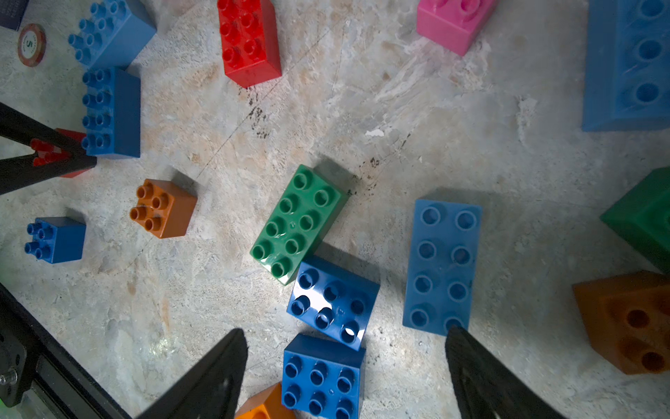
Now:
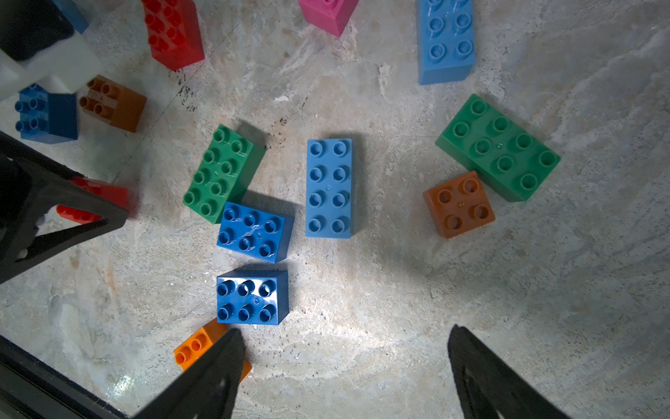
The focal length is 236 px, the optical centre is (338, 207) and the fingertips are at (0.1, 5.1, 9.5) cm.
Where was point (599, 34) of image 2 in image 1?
out of view
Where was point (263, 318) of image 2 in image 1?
[340, 417]
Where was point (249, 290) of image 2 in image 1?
[324, 378]
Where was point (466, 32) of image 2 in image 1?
out of view
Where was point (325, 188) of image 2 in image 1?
[439, 269]
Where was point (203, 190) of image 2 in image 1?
[275, 243]
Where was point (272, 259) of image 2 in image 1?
[356, 346]
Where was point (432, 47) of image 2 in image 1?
[639, 86]
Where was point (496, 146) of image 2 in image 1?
out of view
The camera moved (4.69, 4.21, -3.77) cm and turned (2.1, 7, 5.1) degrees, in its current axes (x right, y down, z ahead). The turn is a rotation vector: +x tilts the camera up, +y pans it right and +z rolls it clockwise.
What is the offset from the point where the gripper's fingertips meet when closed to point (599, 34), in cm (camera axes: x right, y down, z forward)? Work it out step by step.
Match in image 1: out of view, so can't triangulate
Estimated depth ≈ 15.8 cm
Right of the camera ≈ 17.6 cm
Down from the camera ≈ -10.9 cm
Offset = (right, down, depth) - fingertips = (17.6, -10.9, 15.8) - (0.1, 5.1, 9.5) = (17.5, -16.0, 6.3) cm
Between the fingers? no
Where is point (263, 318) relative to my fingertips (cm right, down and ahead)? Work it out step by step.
Match in image 1: (340, 417)
Lens distortion: small
Corrected for the turn = (340, 417) rotated by (-2.1, -7, -5.1) degrees = (330, 434)
Shift in y = 434 - 318 = 116 px
Pixels from centre = 434 - 207 = 227 px
Depth = (focal length · move down - pixels from centre · move ahead) / shift = (236 · 4.21 - 227 · (-3.77)) / 116 = (993.56 - (-855.79)) / 116 = 1849.35 / 116 = 15.9 cm
Right of the camera ≈ -5.1 cm
Down from the camera ≈ 7.0 cm
Offset = (right, down, depth) - fingertips = (-5.1, 7.0, 15.9) - (0.1, 5.1, 9.5) = (-5.2, 1.9, 6.4) cm
Between the fingers? no
